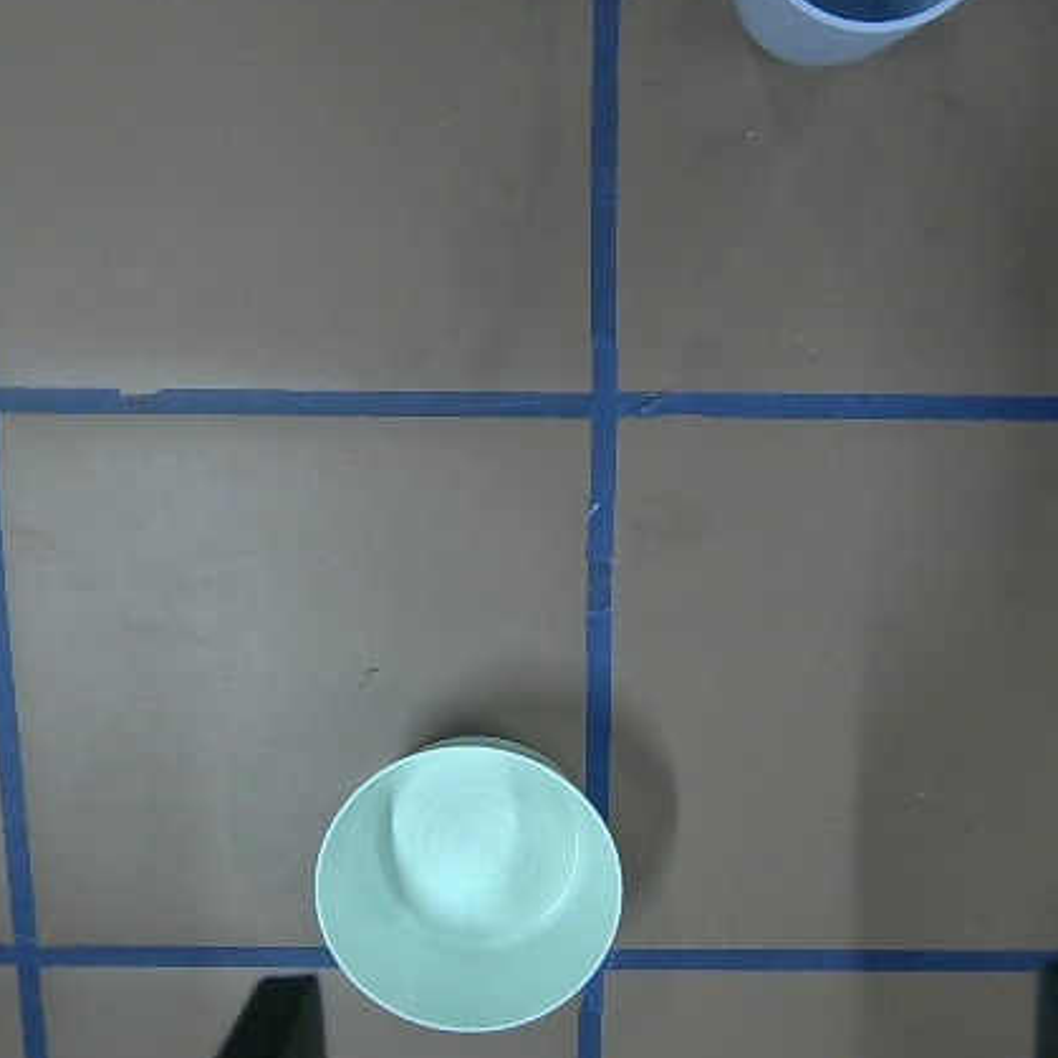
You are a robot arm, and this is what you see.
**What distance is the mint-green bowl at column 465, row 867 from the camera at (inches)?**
19.6 inches.

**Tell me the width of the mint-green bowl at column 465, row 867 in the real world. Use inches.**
4.6 inches.

